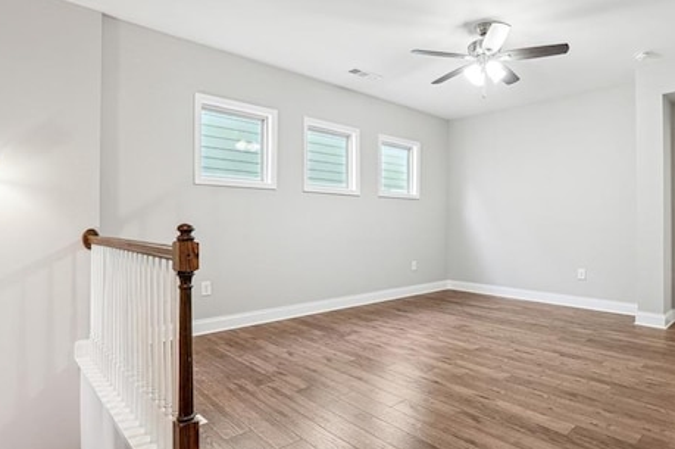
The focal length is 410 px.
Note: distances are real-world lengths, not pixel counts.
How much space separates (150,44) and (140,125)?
0.74 metres

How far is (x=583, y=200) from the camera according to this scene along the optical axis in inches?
196

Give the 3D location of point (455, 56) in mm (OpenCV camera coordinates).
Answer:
(990, -1388, 3333)

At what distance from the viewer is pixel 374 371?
300 centimetres

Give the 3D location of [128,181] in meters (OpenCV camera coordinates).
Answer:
(-1.80, -0.37, 3.83)

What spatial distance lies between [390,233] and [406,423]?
3.79m

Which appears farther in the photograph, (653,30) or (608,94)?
(608,94)

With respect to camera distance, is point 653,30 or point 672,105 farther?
point 672,105

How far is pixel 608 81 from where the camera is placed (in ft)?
14.9

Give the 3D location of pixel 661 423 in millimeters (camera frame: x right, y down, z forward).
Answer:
(1762, 1082, 2023)

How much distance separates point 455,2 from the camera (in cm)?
304

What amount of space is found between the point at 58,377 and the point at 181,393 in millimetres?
1971

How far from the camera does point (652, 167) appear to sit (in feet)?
13.1

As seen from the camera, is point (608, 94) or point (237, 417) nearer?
point (237, 417)

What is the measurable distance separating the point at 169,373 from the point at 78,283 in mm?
1770

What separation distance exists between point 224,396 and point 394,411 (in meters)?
1.09

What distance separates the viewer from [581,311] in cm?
476

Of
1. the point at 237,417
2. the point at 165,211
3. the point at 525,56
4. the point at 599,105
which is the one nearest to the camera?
the point at 237,417

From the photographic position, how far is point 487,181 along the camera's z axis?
6.08 meters

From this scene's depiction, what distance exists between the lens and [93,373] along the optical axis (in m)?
2.96

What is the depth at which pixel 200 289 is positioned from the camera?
13.8ft

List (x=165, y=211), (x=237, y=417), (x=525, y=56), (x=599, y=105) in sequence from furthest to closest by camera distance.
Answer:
1. (x=599, y=105)
2. (x=165, y=211)
3. (x=525, y=56)
4. (x=237, y=417)

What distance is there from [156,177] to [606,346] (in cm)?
433
